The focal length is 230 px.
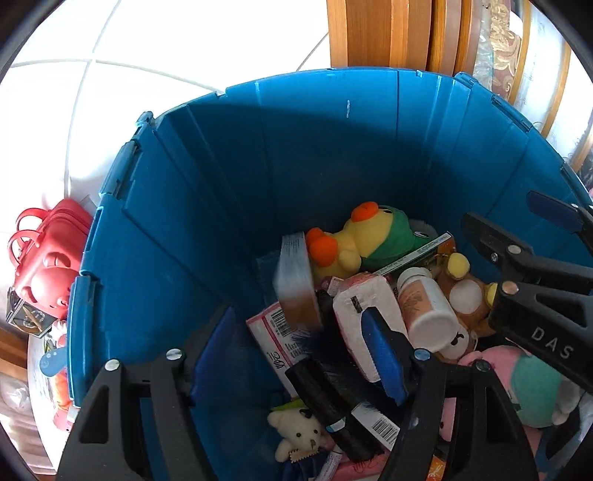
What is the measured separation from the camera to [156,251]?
0.133 meters

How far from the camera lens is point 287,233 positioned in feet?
1.186

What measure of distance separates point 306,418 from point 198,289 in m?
0.165

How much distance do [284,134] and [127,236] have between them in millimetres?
190

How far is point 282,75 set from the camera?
0.573 ft

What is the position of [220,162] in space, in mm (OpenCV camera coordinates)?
(-85, -100, 236)

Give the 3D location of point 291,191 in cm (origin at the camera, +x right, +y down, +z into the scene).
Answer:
(-0.6, -7.8, 29.6)

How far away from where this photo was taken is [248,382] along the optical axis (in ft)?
0.639

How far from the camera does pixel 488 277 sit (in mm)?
229

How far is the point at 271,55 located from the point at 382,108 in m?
0.290

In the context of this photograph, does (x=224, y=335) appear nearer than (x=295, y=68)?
Yes

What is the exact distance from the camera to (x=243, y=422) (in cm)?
14.9

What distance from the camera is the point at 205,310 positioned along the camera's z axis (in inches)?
6.83

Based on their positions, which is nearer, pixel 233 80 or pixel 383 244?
pixel 383 244

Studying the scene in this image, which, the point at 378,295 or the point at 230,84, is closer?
the point at 378,295

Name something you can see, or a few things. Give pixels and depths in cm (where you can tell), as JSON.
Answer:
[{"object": "small white bear", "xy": [297, 431], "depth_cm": 17.4}, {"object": "yellow duck toy", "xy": [356, 241], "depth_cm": 30.5}, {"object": "blue bin", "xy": [208, 207], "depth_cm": 24.5}, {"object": "red toy bag", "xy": [48, 259]}, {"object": "long grey box", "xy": [295, 278]}]

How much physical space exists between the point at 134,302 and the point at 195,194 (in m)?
0.151

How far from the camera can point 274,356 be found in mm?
234
